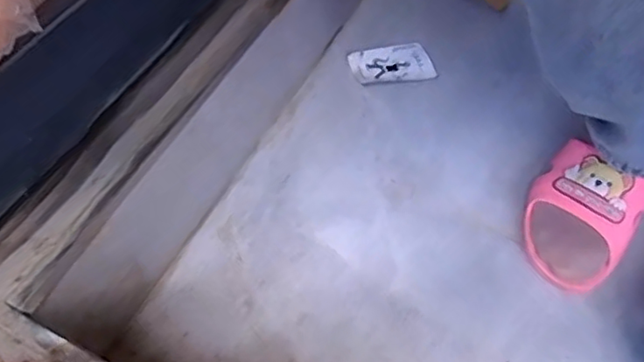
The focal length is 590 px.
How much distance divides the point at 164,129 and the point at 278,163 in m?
0.16

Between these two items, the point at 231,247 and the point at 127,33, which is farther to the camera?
the point at 231,247

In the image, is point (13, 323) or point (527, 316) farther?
point (527, 316)

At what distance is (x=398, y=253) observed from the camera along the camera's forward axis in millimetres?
520

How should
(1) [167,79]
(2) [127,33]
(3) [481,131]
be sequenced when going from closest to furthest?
(2) [127,33], (1) [167,79], (3) [481,131]

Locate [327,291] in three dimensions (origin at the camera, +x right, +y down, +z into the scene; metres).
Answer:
(0.005, 0.093, 0.497)

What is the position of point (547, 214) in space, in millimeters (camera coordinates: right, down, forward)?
(192, 29, 506)

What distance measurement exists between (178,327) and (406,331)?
0.604ft

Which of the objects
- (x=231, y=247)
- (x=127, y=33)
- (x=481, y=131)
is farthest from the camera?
(x=481, y=131)

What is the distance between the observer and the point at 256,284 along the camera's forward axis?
0.50m

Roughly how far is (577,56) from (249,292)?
32.2cm

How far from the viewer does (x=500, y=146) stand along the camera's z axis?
0.59 m

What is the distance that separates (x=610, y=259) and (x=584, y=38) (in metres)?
0.29

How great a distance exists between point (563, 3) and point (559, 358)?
12.25 inches

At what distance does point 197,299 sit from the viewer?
0.49 m

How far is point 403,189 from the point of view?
1.824 feet

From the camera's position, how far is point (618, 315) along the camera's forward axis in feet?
1.63

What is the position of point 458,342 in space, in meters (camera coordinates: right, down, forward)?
(0.109, 0.128, 0.470)

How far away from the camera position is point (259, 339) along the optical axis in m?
0.47

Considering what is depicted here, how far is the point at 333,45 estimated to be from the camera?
656 millimetres

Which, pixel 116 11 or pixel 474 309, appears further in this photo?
pixel 474 309

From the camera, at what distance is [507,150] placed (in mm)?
588

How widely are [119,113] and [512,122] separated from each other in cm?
38.7
